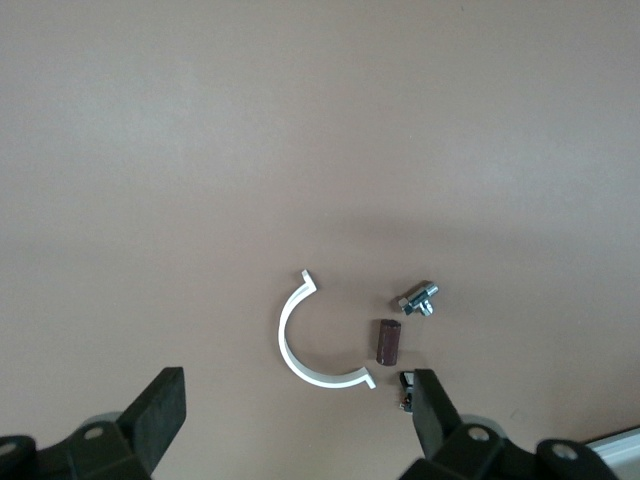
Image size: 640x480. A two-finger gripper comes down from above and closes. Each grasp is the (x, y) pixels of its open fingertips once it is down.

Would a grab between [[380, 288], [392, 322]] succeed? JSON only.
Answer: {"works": false, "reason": "misses"}

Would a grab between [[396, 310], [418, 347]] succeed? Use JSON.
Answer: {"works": false, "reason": "finger_hits_object"}

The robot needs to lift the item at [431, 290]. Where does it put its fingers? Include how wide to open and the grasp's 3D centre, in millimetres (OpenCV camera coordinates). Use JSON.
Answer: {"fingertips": [[411, 284], [429, 317]], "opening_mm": 59, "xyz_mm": [142, 82, 563]}

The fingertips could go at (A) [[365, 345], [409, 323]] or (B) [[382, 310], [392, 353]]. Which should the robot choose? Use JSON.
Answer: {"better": "A", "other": "finger_hits_object"}

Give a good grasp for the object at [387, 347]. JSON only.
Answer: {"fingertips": [[370, 339], [402, 341]]}

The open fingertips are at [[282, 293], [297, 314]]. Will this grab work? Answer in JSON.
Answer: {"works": true}

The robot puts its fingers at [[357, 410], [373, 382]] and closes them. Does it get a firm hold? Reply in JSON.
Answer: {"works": false, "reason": "finger_hits_object"}

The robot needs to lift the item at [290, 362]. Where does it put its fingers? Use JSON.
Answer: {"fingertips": [[281, 361], [299, 350]]}

